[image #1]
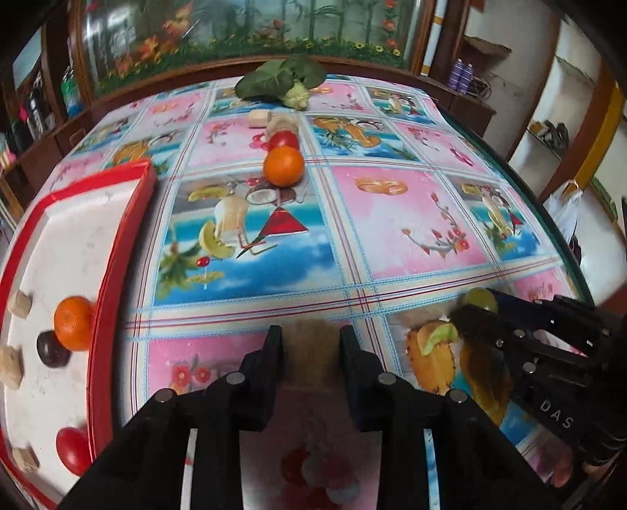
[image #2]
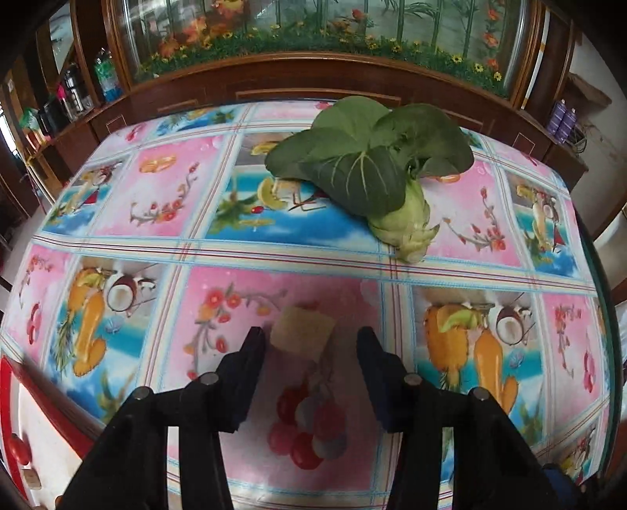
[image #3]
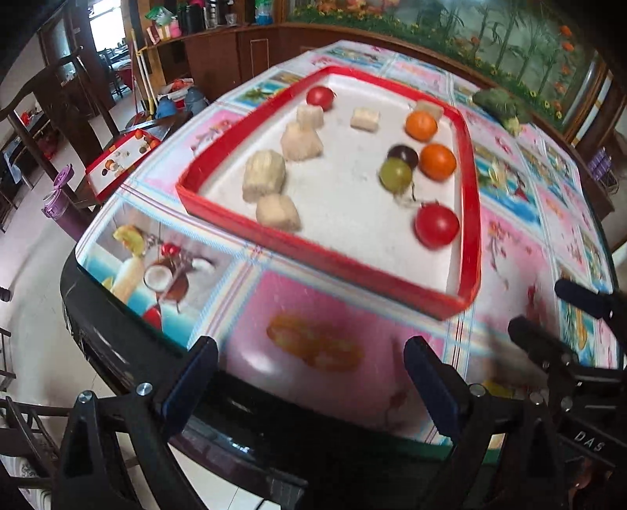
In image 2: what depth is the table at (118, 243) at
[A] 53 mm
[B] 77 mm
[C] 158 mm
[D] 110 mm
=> [C] 158 mm
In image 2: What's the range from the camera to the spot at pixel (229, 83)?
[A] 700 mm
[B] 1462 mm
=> [A] 700 mm
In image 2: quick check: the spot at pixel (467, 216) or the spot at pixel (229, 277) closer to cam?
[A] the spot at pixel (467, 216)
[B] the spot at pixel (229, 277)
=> [B] the spot at pixel (229, 277)
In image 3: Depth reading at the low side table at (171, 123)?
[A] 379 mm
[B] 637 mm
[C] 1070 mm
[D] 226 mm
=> [B] 637 mm
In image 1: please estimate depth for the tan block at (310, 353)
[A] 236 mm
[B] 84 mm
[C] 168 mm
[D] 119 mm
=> [D] 119 mm
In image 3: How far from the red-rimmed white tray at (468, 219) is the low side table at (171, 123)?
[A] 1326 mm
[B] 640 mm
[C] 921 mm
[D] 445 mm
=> [C] 921 mm
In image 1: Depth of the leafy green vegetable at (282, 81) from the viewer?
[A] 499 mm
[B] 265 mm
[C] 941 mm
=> [B] 265 mm
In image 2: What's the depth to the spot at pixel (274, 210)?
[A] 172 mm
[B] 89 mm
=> [A] 172 mm
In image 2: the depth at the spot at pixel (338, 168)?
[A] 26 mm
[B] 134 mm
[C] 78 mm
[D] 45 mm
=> [B] 134 mm
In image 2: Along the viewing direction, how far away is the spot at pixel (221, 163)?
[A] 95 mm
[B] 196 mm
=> [B] 196 mm
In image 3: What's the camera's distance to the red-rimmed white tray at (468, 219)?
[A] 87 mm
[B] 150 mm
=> [B] 150 mm
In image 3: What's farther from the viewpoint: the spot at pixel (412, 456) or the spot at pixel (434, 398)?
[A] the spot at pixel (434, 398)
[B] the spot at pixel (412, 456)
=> [B] the spot at pixel (412, 456)
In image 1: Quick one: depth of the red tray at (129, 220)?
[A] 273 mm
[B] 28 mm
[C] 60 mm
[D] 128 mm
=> [D] 128 mm
